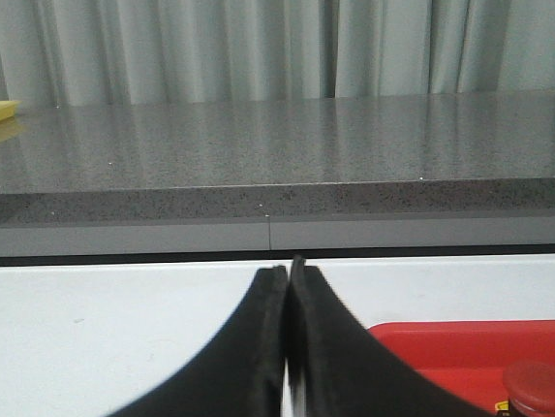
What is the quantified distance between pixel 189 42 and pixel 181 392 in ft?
3.622

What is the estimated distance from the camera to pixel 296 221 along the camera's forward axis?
561mm

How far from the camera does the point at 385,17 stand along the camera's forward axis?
1046 millimetres

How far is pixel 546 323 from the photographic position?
0.385m

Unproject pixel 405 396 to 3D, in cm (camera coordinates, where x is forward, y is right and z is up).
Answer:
(6.5, 1.7, -2.5)

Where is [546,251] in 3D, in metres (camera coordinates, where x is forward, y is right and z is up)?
(0.559, 0.316, -0.050)

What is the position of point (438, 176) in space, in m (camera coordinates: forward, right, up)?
(0.533, 0.181, 0.036)

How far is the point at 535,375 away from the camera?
0.269m

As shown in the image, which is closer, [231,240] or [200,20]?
[231,240]

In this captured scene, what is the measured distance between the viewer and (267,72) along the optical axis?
1097 millimetres

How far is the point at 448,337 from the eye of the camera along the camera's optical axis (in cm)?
38.4

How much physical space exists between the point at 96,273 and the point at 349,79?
751 mm

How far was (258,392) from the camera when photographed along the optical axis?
6.8 centimetres

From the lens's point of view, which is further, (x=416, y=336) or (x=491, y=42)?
(x=491, y=42)

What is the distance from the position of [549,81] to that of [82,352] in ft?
3.627

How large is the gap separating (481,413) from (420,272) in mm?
489

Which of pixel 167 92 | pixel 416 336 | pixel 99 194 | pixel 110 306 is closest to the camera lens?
pixel 416 336

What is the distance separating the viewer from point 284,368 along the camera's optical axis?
93 millimetres

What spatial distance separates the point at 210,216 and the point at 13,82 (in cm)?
83.6

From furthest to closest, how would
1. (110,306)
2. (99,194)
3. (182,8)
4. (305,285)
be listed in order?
1. (182,8)
2. (99,194)
3. (110,306)
4. (305,285)

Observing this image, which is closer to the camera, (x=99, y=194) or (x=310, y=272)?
(x=310, y=272)

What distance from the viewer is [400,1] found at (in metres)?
1.024

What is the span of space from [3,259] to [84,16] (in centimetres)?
69.8
